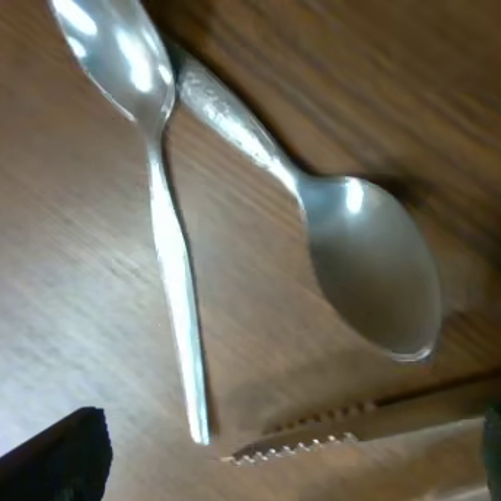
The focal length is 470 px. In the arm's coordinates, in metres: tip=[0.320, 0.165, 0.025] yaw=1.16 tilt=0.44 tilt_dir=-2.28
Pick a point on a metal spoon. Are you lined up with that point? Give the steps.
Metal spoon: pixel (109, 29)
Spot straight below the gripper: (352, 350)
Gap right in the image ≈ -0.058 m
Gap up in the image ≈ 0.078 m
Image right, in the arm's axes = (cos(yaw), sin(yaw)) = (cos(1.16), sin(1.16)) = (0.399, 0.917)
Image up, in the arm's axes = (-sin(yaw), cos(yaw)) = (-0.917, 0.399)
Move = gap right × image right + gap up × image up = -0.058 × (0.399, 0.917) + 0.078 × (-0.917, 0.399) = (-0.095, -0.022) m
Target = tip + move = (0.320, 0.165) + (-0.095, -0.022) = (0.225, 0.143) m
Length of the move = √((-0.095)² + (-0.022)²) = 0.098 m
Lined up (within 0.02 m)? 0.098 ≥ 0.02, so no
